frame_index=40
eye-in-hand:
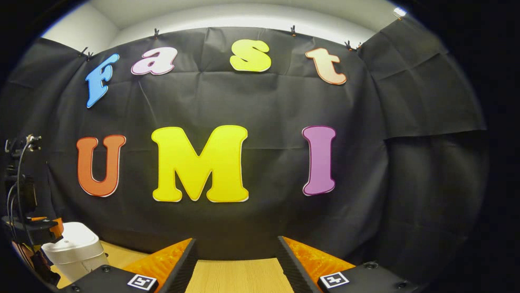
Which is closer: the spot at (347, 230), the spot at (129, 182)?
The spot at (129, 182)

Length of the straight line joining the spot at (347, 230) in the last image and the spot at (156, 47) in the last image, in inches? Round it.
54 in

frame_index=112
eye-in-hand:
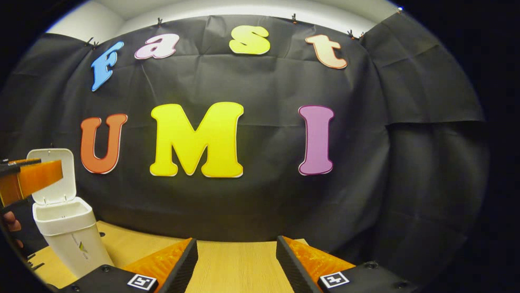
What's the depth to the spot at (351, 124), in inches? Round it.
27 in

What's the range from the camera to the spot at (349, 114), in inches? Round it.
27 in

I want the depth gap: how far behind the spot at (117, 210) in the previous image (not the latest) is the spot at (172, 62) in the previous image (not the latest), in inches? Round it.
6 in

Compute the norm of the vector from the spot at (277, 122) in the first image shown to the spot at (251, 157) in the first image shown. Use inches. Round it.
7 in

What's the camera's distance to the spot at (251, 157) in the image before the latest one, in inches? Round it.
24 in

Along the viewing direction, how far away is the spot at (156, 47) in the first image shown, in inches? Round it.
23 in

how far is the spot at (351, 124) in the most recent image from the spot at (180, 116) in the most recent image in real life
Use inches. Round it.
28 in

